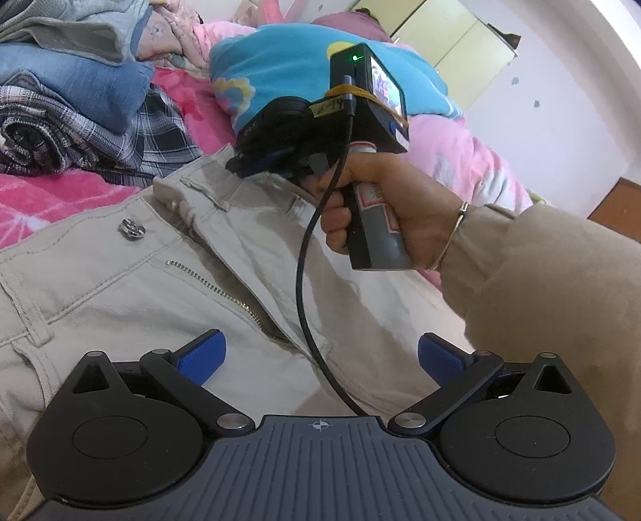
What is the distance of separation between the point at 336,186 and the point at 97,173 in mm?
179

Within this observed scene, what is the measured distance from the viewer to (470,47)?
55.47 inches

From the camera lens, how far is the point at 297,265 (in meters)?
0.230

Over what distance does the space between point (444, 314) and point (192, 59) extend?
61.6cm

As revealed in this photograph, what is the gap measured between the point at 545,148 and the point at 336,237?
264.1cm

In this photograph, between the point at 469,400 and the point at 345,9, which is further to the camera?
the point at 345,9

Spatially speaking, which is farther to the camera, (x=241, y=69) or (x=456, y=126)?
(x=456, y=126)

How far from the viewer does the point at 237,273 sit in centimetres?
17.0

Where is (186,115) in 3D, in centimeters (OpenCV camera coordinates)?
(-16.7, -18.3, 31.1)

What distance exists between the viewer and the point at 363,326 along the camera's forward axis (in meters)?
0.234

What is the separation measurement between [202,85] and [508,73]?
2.429 meters

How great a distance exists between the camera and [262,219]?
0.247 m

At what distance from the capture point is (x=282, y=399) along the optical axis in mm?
142

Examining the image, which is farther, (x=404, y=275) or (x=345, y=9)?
(x=345, y=9)

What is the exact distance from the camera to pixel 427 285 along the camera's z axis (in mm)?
398

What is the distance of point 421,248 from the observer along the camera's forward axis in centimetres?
20.1

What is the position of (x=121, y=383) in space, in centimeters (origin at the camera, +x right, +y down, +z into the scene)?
(-5.7, 3.4, 6.6)

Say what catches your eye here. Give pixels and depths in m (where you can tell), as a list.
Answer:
- beige sleeve [540,280]
- metal button [132,229]: 0.148 m
- black cable [300,260]
- blue pillow [280,56]: 0.315 m
